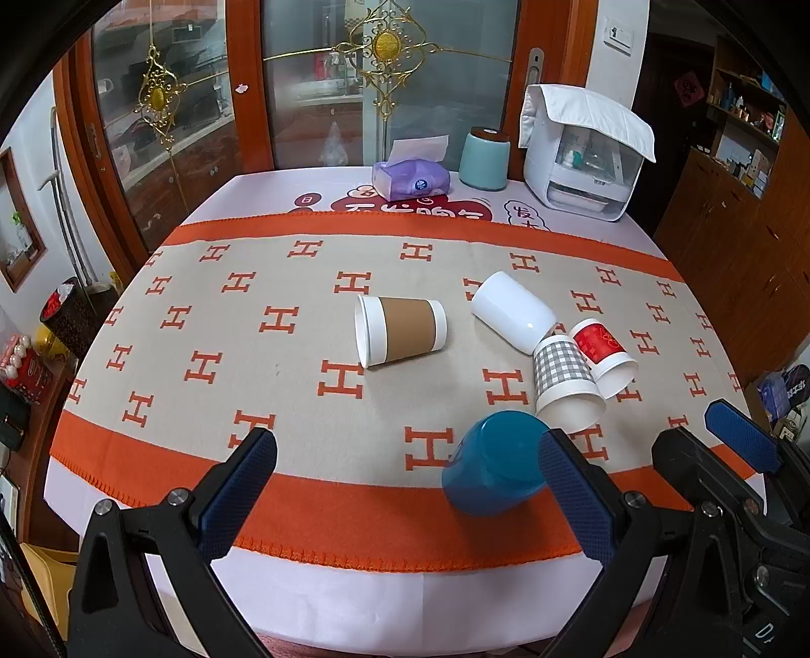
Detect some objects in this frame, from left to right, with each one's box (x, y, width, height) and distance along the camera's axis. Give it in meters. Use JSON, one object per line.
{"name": "orange beige table runner", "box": [52, 213, 701, 358], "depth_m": 0.353}
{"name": "brown paper cup", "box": [355, 295, 92, 72], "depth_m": 0.288}
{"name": "purple tissue pack", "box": [372, 158, 79, 43], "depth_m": 0.540}
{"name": "blue cup", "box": [442, 410, 107, 106], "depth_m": 0.171}
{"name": "teal canister", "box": [459, 127, 51, 64], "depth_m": 0.583}
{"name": "white cup", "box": [472, 271, 85, 83], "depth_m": 0.333}
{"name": "white storage box", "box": [518, 85, 137, 136], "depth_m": 0.496}
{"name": "gray checkered paper cup", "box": [534, 335, 72, 99], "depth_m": 0.275}
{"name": "white cup", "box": [569, 318, 69, 81], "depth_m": 0.297}

